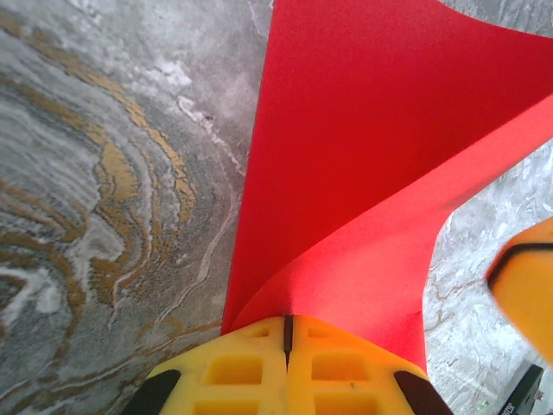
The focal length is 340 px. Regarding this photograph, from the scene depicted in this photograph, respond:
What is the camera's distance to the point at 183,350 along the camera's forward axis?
0.075 metres

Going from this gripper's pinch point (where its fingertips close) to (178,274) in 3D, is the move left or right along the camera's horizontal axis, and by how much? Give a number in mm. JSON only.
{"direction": "left", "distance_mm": 22}

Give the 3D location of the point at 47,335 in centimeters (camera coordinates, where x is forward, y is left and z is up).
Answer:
(5.6, 3.9, -2.1)

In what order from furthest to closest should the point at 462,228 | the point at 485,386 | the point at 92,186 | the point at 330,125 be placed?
the point at 485,386 → the point at 462,228 → the point at 330,125 → the point at 92,186

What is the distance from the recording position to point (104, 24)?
51mm

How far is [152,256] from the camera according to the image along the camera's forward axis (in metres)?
0.065

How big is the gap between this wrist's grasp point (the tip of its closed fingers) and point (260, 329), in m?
0.015

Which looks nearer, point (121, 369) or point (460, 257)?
point (121, 369)

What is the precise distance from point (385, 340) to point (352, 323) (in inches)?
1.08

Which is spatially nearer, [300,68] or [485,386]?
[300,68]

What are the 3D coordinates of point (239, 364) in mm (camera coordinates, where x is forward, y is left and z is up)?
(71, 9, -33)

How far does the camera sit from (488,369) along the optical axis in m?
0.255

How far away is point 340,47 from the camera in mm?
74

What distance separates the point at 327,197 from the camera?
0.272ft

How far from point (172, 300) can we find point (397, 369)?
0.046 m

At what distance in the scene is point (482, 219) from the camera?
168 mm

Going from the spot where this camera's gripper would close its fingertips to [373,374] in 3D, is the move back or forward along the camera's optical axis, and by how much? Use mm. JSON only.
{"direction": "back", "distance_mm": 31}

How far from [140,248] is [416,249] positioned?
4.01 inches

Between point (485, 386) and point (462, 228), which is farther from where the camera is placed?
point (485, 386)

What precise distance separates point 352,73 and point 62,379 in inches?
3.29

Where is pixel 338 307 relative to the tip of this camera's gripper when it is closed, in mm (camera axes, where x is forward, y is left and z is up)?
(14, -17, 4)

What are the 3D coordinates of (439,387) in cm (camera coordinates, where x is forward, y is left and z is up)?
(19.2, -9.1, -10.3)

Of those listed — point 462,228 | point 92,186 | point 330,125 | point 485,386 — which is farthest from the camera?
point 485,386

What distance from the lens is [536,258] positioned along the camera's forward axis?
7.5 cm

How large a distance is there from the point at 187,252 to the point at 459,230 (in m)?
0.131

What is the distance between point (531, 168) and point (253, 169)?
0.651 feet

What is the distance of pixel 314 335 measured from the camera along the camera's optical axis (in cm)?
7.8
